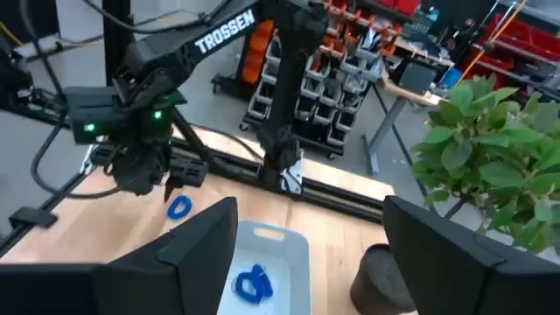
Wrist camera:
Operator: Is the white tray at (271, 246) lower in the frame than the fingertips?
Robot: yes
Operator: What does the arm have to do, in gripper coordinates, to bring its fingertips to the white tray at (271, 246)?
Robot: left 1.1 inches, down 11.2 inches and forward 13.6 inches
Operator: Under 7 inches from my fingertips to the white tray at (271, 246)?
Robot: no
